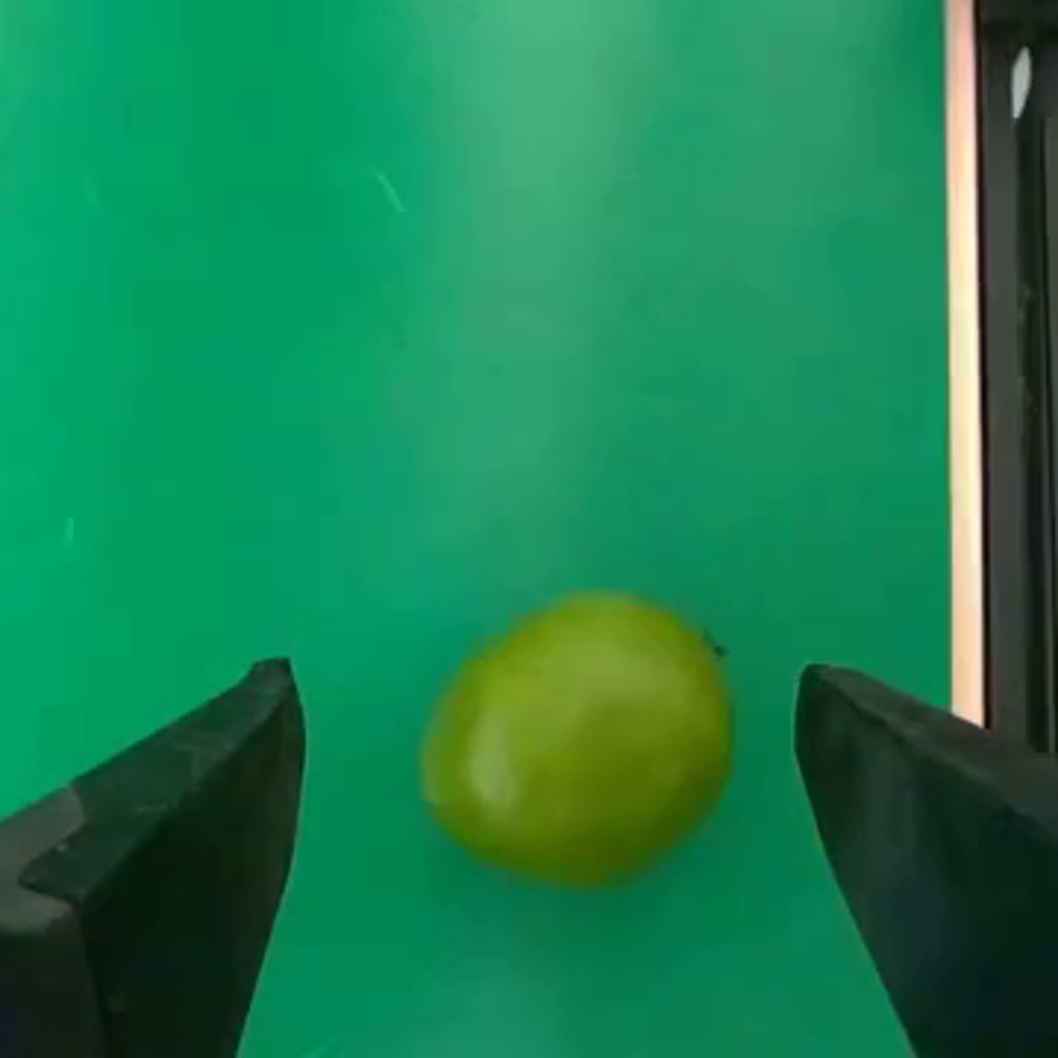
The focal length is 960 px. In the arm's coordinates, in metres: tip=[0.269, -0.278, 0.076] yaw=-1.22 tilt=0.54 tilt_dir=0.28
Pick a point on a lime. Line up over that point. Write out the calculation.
Lime: pixel (577, 733)
Where the gripper would land: (533, 708)
Offset right in the image ≈ 0.006 m
Offset up in the image ≈ -0.004 m
Image right, in the arm's axes = (cos(yaw), sin(yaw)) = (cos(-1.22), sin(-1.22)) = (0.344, -0.939)
Image up, in the arm's axes = (-sin(yaw), cos(yaw)) = (0.939, 0.344)
Move = offset right × image right + offset up × image up = 0.006 × (0.344, -0.939) + (-0.004) × (0.939, 0.344) = (-0.002, -0.007) m
Goal = tip + move = (0.269, -0.278) + (-0.002, -0.007) = (0.267, -0.285) m
Distance to move = √((-0.002)² + (-0.007)²) = 0.007 m
Lined up to begin with (within 0.02 m)? 0.007 < 0.02, so yes
